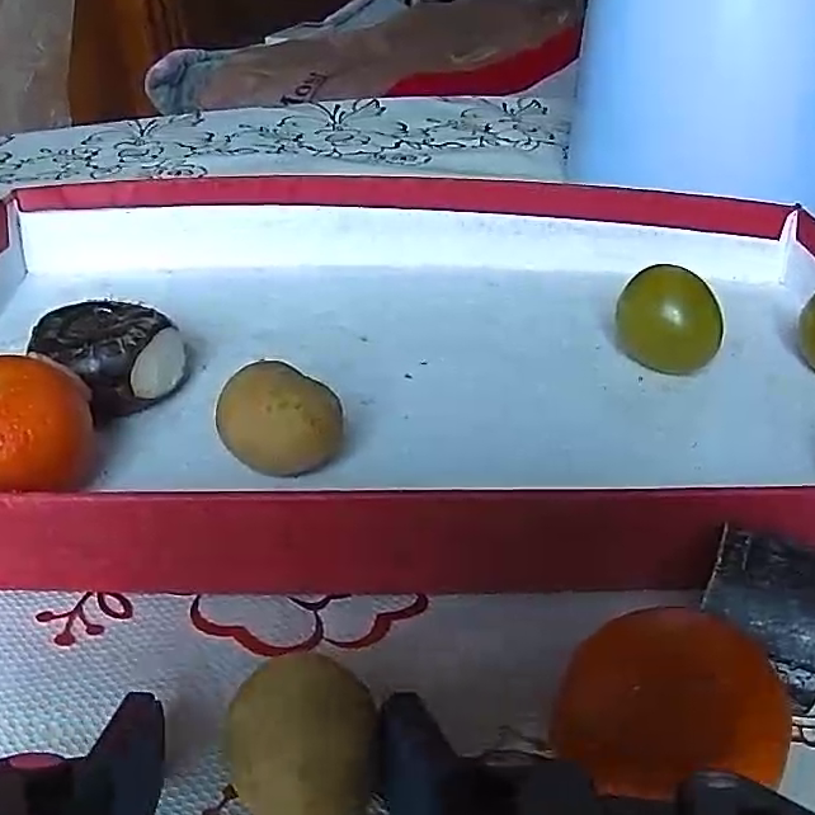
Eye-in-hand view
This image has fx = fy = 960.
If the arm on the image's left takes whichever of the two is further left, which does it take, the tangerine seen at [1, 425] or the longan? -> the tangerine
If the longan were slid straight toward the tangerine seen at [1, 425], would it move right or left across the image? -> left
